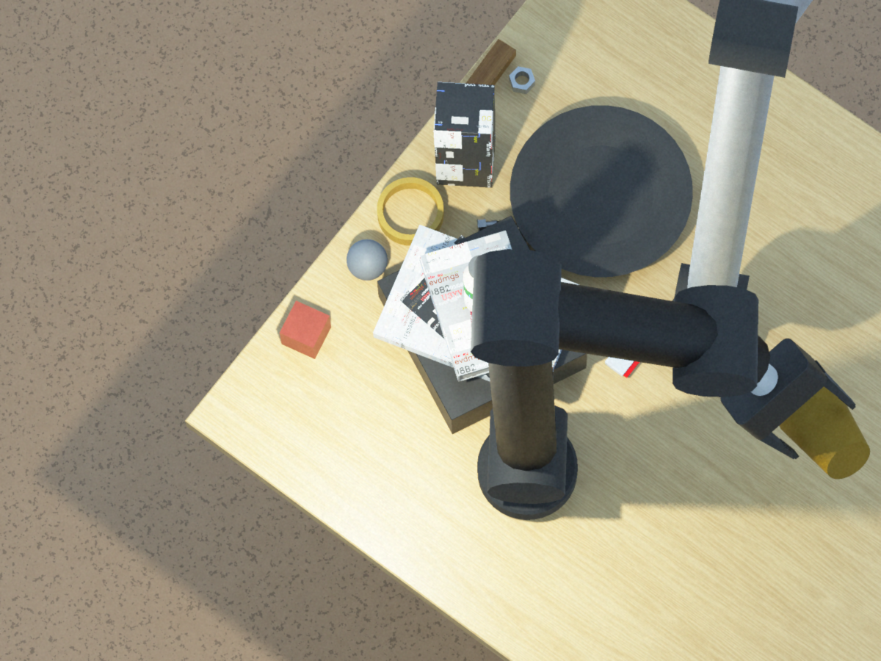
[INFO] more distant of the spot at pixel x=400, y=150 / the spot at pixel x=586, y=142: The spot at pixel x=400, y=150.
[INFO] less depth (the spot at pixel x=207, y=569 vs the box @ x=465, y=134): The box @ x=465, y=134.
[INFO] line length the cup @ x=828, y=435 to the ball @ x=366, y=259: 0.72 meters.
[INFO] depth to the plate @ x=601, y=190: 5.34 meters.
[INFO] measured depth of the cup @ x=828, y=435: 4.94 meters.
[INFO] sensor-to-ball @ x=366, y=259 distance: 5.26 meters.
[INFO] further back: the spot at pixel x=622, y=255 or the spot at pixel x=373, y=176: The spot at pixel x=373, y=176.
